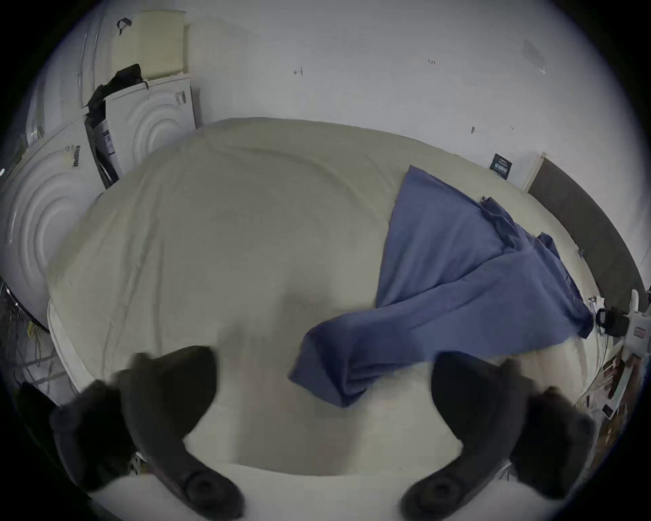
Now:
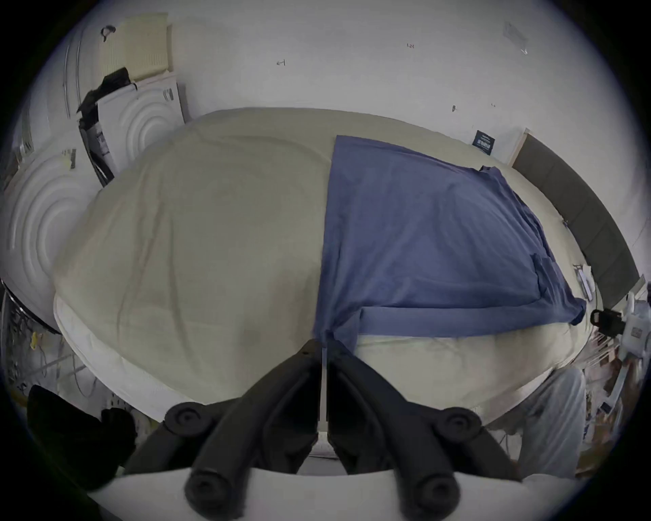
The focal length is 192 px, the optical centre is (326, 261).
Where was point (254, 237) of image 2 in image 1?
[256, 284]
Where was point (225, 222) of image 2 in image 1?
[223, 259]
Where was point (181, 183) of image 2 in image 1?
[179, 199]
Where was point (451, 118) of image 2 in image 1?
[470, 140]
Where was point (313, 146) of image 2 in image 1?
[331, 166]
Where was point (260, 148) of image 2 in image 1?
[271, 164]
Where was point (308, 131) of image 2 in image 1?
[325, 148]
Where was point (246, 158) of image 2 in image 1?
[254, 176]
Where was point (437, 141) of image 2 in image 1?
[457, 165]
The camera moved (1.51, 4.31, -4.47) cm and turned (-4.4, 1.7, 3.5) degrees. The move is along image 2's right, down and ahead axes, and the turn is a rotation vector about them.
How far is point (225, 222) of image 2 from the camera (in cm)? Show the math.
Same point in image 1: (223, 259)
Lens distortion: too large to triangulate
Depth ≈ 23.7 cm
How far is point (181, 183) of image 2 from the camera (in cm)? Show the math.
Same point in image 1: (179, 199)
Lens distortion: too large to triangulate
Depth ≈ 29.0 cm
